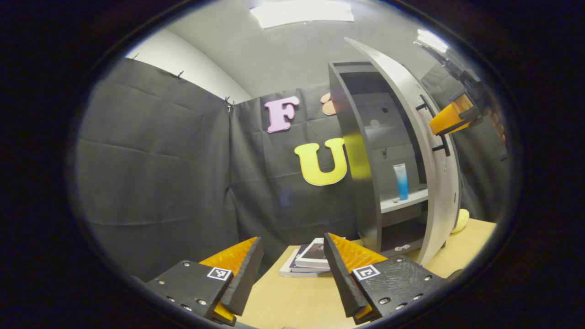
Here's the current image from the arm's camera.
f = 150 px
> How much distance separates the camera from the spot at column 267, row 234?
around 95.4cm
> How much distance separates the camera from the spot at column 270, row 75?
around 223.8cm
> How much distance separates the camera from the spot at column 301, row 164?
around 100.0cm
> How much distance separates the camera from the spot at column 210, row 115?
around 102.1cm
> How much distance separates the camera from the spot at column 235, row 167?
around 107.3cm
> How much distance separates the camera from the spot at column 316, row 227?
around 89.9cm
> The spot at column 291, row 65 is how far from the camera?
around 200.4cm
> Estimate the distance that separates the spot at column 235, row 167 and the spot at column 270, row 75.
around 225.9cm
